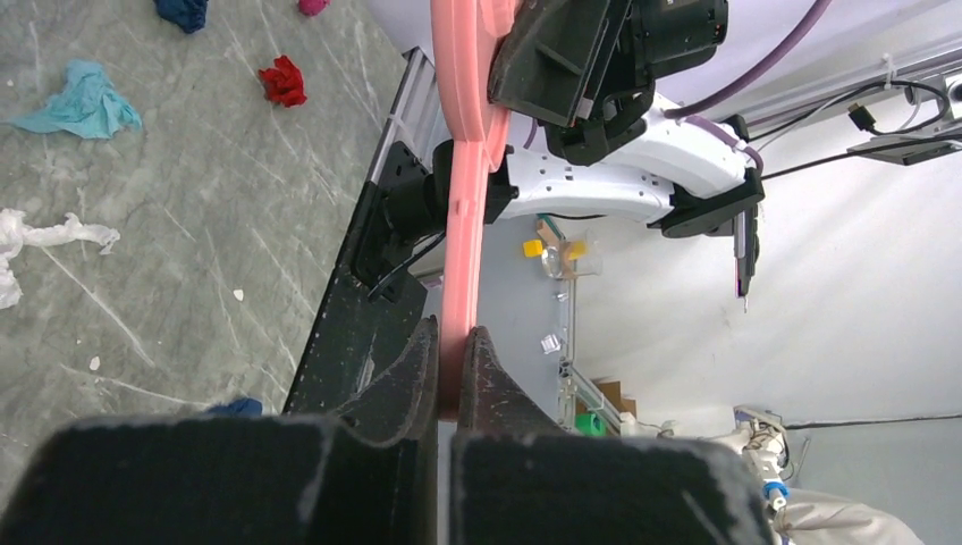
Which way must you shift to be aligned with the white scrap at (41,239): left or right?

left

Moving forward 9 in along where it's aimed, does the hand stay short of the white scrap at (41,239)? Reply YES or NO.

NO

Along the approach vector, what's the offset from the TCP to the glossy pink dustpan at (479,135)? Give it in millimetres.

around 32 mm

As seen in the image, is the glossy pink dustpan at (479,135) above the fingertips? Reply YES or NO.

YES

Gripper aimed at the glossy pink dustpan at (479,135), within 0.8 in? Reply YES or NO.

NO

